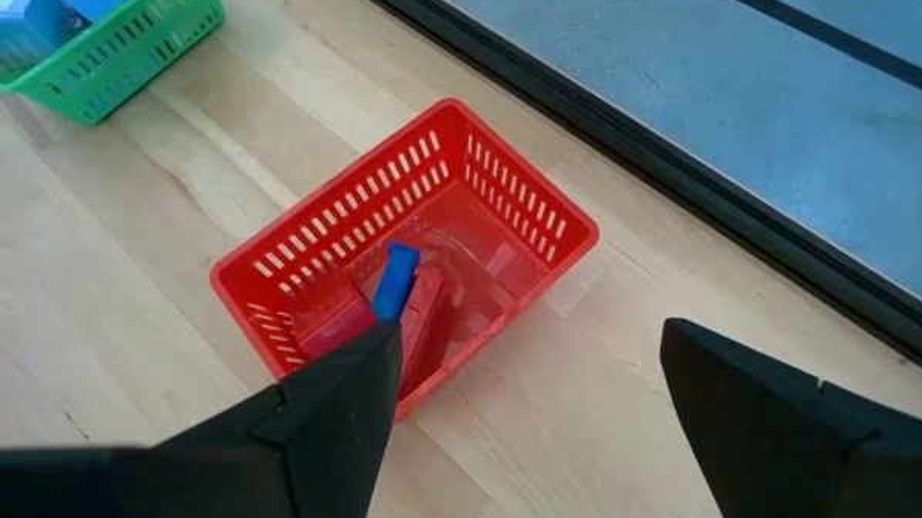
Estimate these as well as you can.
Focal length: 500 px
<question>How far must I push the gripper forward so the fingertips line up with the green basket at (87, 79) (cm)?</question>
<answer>~23.6 centimetres</answer>
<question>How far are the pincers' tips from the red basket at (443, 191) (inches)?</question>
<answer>~8.2 inches</answer>
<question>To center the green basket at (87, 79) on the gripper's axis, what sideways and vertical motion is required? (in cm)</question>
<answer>left 26.7 centimetres, up 5.0 centimetres</answer>
